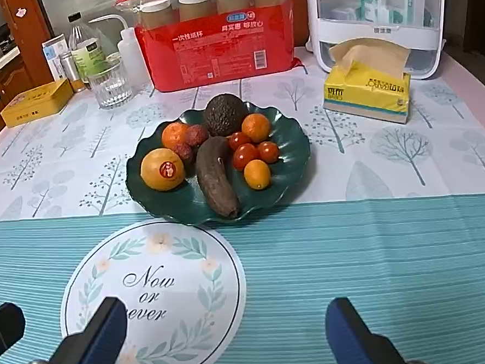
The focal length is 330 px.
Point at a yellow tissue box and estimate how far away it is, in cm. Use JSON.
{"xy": [47, 99], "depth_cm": 66.5}
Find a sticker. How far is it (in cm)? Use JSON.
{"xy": [177, 277], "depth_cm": 33.8}
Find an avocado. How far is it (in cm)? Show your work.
Position in the image: (225, 112)
Endpoints: (205, 107), (241, 124)
Size in the image = √((241 − 205)² + (124 − 107)²) = 40 px
Real size ≈ 5.7 cm
Depth = focal length × real size ÷ size in the image = 330 × 5.7 ÷ 40 = 47.0 cm
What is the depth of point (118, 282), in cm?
34.5
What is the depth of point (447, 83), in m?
0.519
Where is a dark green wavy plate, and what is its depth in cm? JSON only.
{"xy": [183, 205], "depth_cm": 39.9}
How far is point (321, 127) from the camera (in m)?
0.472
